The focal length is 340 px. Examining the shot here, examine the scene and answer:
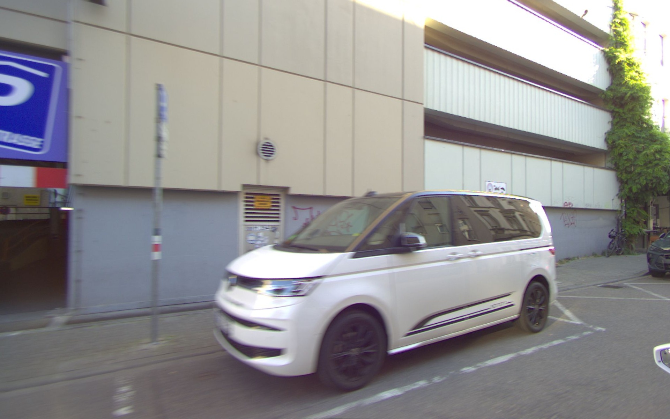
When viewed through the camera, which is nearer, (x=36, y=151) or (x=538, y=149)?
(x=36, y=151)

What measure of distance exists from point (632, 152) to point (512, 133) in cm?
598

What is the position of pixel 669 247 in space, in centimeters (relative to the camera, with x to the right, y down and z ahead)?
(907, 92, 937)

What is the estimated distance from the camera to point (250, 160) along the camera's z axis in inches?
261

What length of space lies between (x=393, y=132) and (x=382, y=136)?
36 centimetres

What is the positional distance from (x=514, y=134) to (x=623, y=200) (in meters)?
6.60

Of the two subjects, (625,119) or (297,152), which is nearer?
(297,152)

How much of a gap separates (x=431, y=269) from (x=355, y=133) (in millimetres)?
4881

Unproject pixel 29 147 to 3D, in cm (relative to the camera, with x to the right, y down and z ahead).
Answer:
(-461, -92, 513)

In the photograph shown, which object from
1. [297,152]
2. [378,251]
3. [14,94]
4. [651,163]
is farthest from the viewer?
[651,163]

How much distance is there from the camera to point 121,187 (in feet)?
18.8

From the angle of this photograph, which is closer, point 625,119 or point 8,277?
point 8,277

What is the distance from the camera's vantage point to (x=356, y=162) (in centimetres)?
788

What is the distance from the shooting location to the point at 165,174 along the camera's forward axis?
5930mm

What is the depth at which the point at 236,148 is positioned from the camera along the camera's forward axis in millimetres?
6514

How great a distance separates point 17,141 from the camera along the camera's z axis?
5070 millimetres

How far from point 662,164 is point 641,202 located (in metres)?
4.07

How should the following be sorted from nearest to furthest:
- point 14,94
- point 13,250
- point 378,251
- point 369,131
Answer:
point 378,251 < point 14,94 < point 369,131 < point 13,250

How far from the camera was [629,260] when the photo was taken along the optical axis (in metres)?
12.4

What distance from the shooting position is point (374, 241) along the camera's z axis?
3.37m

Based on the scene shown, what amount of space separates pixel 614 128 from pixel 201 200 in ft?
55.0

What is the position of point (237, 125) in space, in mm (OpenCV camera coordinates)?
(-1914, -1584, 6542)

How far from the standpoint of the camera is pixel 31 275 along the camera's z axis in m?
8.32
